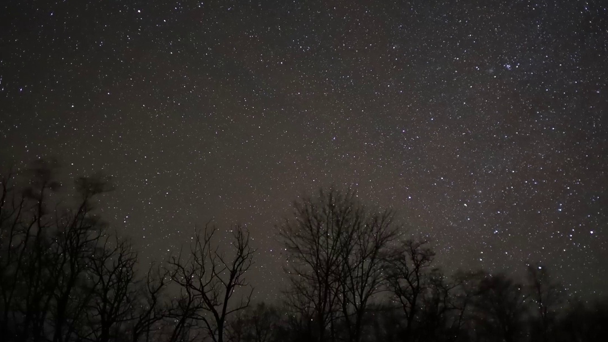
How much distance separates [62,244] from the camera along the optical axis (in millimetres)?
19301

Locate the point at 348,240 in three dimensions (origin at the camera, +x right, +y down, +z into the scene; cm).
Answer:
(185, 293, 2382)

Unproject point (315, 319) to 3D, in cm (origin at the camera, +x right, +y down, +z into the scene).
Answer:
(49, 626, 2410)

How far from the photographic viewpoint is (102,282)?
1548cm

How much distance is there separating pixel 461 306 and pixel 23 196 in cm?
2353

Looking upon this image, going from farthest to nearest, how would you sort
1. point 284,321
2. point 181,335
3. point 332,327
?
1. point 284,321
2. point 332,327
3. point 181,335

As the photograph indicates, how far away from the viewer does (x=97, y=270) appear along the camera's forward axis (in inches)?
609

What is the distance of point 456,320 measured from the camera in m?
32.9

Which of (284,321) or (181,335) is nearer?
(181,335)

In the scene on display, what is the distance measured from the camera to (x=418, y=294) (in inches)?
1000

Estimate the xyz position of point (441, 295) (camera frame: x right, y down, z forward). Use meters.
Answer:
(6.85, 6.22, 28.41)

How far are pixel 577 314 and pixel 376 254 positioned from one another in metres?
24.8

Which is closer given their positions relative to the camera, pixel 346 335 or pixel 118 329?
pixel 118 329

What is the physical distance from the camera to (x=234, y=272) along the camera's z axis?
11.2 meters

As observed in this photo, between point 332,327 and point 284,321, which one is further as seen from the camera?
point 284,321

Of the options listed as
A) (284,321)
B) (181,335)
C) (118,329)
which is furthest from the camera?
(284,321)

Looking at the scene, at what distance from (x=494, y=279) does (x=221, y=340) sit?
31657 mm

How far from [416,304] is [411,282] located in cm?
231

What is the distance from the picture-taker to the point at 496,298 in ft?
132

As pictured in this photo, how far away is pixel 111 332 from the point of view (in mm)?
17776

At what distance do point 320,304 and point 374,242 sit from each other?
5.92 m

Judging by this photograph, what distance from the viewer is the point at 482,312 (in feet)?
136

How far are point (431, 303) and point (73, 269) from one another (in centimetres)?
1757
